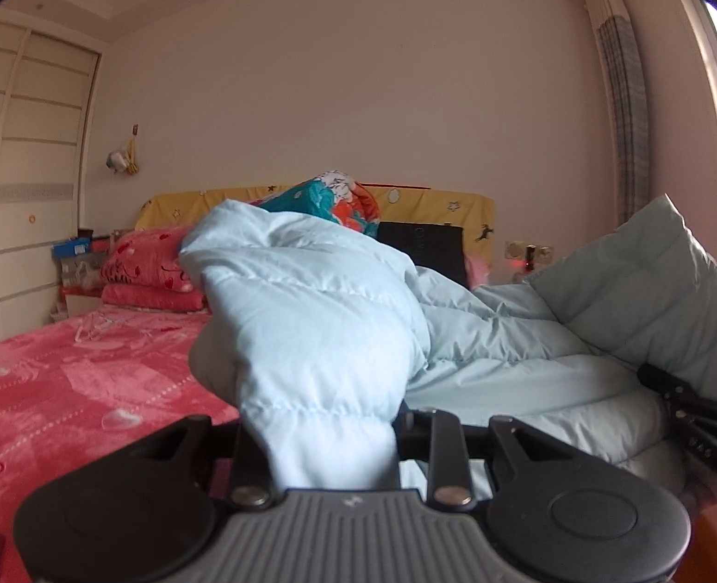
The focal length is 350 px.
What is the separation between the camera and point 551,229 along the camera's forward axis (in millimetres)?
1456

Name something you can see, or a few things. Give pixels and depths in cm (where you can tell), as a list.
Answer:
- wardrobe (26,197)
- yellow headboard (428,207): 147.2 cm
- pink heart-print cover (77,378): 57.9 cm

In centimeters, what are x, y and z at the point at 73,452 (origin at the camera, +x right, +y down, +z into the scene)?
(-43.2, 23.5, 34.6)

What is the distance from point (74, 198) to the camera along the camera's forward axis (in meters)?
1.787

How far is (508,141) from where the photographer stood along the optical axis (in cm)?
142.2

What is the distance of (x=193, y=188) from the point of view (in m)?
1.693

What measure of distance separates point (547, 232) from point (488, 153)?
0.466 meters

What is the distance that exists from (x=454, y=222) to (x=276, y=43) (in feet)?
4.464

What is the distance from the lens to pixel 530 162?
1420 mm

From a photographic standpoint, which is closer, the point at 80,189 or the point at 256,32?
the point at 256,32

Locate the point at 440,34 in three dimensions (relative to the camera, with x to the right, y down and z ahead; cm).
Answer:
(41.8, -130.7, 136.1)

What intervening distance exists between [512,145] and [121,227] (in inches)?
89.28

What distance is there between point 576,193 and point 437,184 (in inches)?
27.67

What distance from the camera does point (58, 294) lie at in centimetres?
170.3

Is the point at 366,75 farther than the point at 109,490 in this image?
Yes

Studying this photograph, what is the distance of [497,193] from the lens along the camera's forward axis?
147.7 cm

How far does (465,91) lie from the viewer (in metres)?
1.409

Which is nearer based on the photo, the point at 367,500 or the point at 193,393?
the point at 367,500
